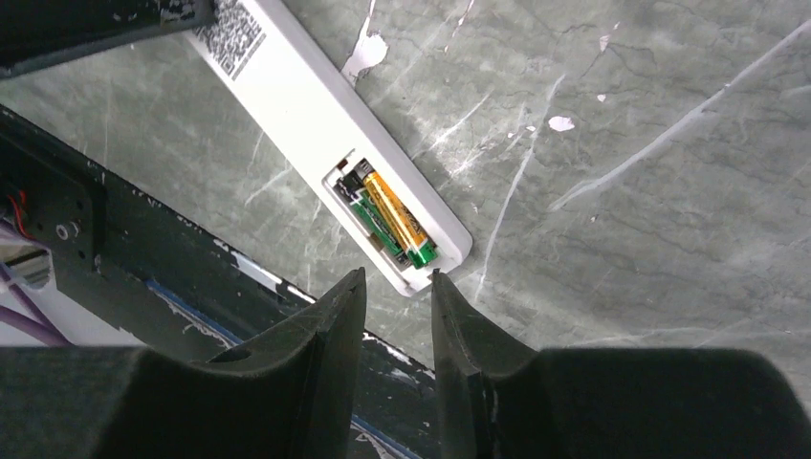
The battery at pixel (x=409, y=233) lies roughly 2.4 cm from the fingertips.
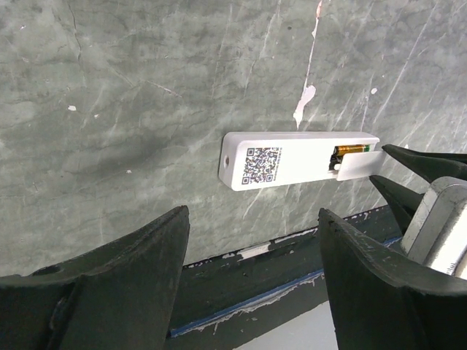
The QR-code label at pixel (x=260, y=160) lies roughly 6.4 cm from the fingertips.
